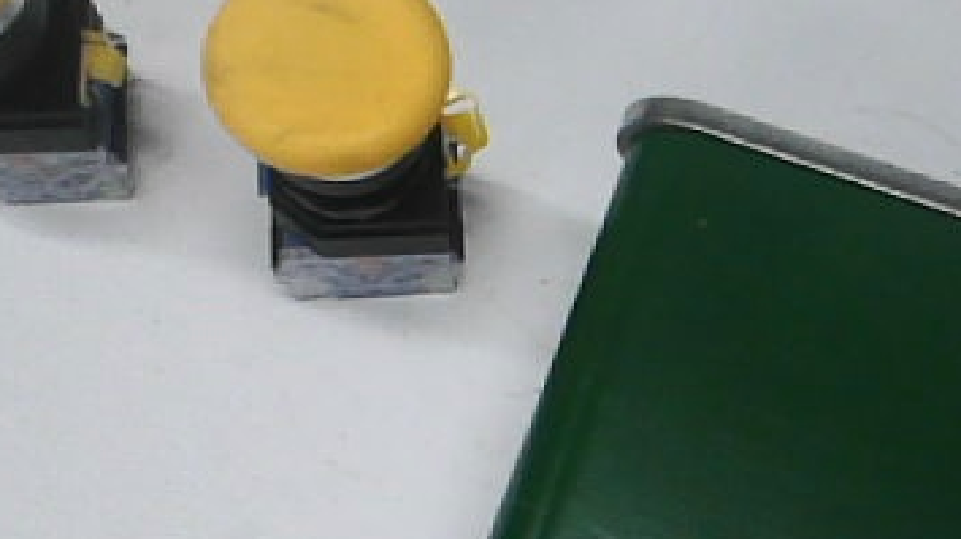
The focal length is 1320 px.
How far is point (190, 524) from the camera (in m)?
0.26
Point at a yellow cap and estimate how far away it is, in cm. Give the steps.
Location: (328, 60)
Edges: (204, 66), (450, 66)
Size in pixels = 450 - 204 = 246 px
Physical size ≈ 3.8 cm
Depth = focal length · physical size / size in pixels = 1320 · 3.8 / 246 = 20.4 cm
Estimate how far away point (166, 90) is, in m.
0.28
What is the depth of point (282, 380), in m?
0.27
